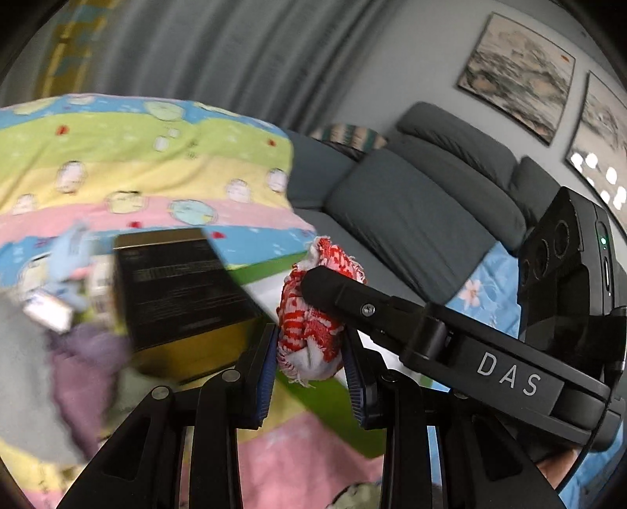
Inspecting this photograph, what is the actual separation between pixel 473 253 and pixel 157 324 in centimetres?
79.4

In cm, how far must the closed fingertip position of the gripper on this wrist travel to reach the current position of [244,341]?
12.5

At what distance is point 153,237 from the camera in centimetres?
22.1

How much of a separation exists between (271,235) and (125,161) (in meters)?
0.379

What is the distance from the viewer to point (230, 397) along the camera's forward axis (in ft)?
0.223

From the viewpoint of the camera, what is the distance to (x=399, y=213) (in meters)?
0.743

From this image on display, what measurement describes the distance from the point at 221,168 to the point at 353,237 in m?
0.485

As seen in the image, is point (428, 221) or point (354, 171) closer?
point (428, 221)

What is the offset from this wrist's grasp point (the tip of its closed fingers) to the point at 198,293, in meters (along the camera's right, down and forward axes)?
(-0.098, -0.012, 0.065)

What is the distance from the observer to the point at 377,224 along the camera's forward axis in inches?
29.75

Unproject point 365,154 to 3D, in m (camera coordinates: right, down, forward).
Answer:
(0.242, -0.503, 0.968)

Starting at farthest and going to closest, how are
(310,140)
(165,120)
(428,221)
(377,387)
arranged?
1. (310,140)
2. (428,221)
3. (165,120)
4. (377,387)

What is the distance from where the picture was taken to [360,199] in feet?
2.624

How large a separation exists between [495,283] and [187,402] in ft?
2.675

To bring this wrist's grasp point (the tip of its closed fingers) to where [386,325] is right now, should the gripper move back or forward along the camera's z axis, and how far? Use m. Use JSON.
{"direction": "back", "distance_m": 0.053}

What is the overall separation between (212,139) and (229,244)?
0.292 meters

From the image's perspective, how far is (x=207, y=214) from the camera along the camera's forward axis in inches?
17.98

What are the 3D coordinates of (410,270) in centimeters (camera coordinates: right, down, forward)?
(30.7, 0.8, 69.7)

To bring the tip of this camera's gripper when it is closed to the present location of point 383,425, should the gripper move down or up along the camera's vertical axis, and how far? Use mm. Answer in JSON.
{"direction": "down", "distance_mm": 17}

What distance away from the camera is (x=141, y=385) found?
143mm

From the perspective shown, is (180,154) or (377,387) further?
(180,154)

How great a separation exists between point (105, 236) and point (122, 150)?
219mm

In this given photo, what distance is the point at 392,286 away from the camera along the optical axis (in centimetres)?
65.6

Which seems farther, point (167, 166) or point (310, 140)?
point (310, 140)

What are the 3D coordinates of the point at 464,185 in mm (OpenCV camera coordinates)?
(587, -315, 750)

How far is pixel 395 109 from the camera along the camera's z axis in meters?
1.059

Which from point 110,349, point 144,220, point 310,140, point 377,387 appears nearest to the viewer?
point 377,387
